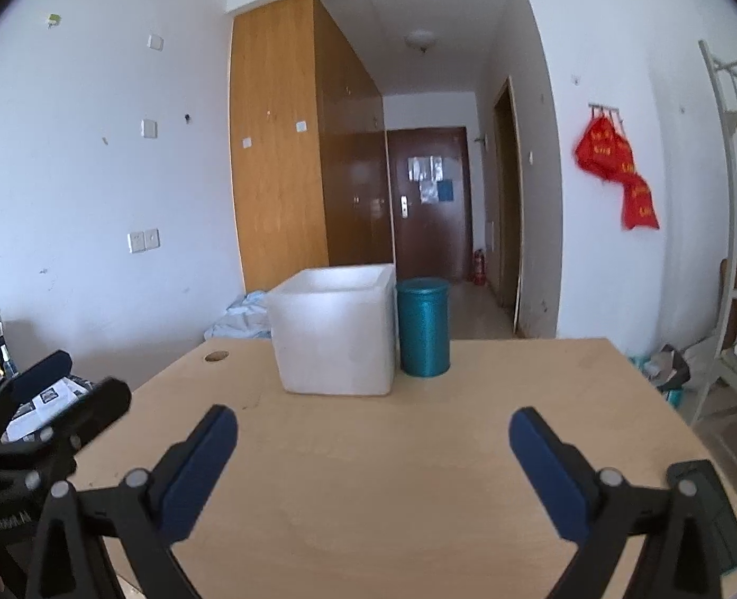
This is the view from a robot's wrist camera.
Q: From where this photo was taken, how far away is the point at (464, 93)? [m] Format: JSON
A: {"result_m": 3.527}
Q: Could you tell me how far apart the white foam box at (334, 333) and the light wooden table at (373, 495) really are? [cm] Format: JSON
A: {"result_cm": 22.7}
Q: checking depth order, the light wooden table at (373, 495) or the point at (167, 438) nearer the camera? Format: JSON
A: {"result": "light wooden table at (373, 495)"}
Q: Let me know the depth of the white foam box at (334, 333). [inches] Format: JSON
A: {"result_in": 17.7}
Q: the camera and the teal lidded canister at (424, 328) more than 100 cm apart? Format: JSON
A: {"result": false}
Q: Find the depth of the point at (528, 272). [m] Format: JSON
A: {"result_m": 2.115}
